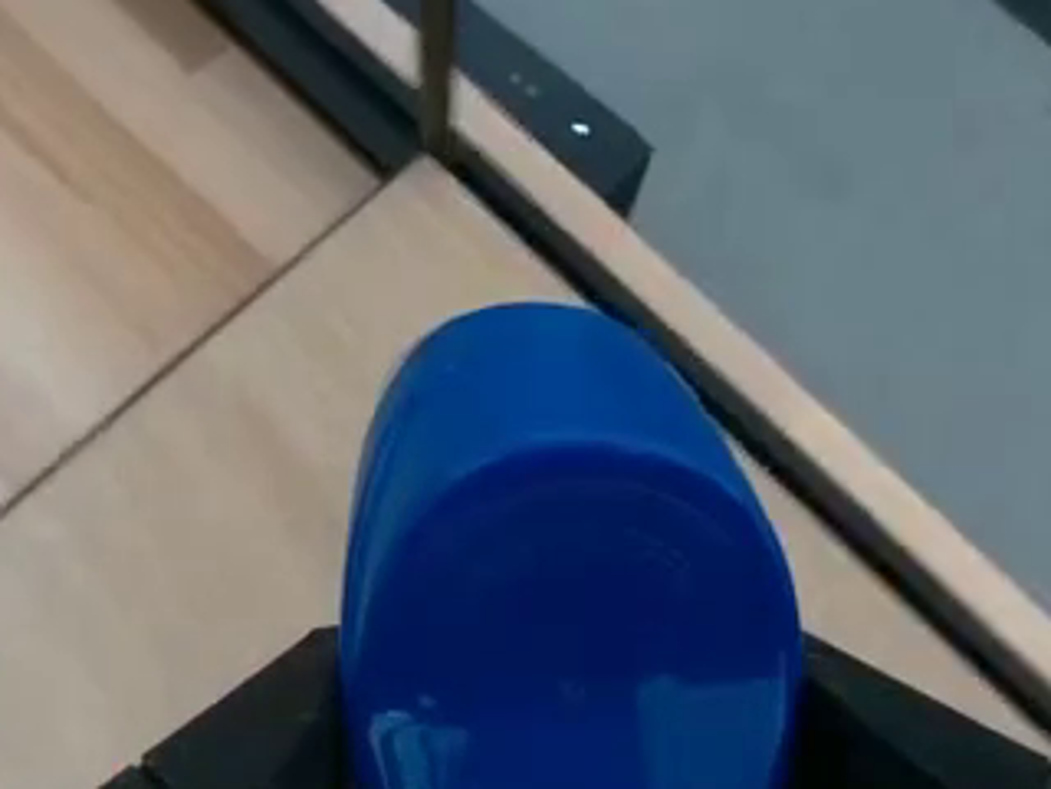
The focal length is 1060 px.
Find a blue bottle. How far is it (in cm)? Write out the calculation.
Location: (569, 622)
Opposite edges: (343, 634), (801, 675)
Apparent span = √((801 − 343)² + (675 − 634)²) = 460 px
Physical span ≈ 3.9 cm
Depth = focal length × physical span / apparent span = 1060 × 3.9 / 460 = 9.0 cm
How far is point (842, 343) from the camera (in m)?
1.19
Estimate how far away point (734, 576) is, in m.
0.09
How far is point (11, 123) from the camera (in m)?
0.31
